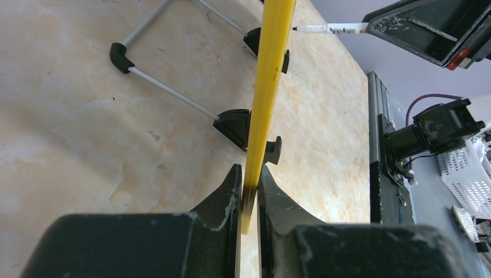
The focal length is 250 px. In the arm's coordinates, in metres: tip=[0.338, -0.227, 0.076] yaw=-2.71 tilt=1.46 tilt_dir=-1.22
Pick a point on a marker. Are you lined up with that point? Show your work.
Marker: pixel (329, 28)
Spot straight below the gripper: (198, 201)
Gap right in the picture ≈ 0.071 m
Gap up in the picture ≈ 0.159 m
Picture right, in the arm's axes = (cos(yaw), sin(yaw)) = (cos(-2.71), sin(-2.71)) = (-0.908, -0.418)
Picture up, in the arm's axes = (-sin(yaw), cos(yaw)) = (0.418, -0.908)
Move = gap right × picture right + gap up × picture up = 0.071 × (-0.908, -0.418) + 0.159 × (0.418, -0.908) = (0.002, -0.174) m
Goal = tip + move = (0.338, -0.227) + (0.002, -0.174) = (0.340, -0.401) m
Distance to move = √(0.002² + (-0.174)²) = 0.174 m
Lined up (within 0.02 m)? 0.174 ≥ 0.02, so no
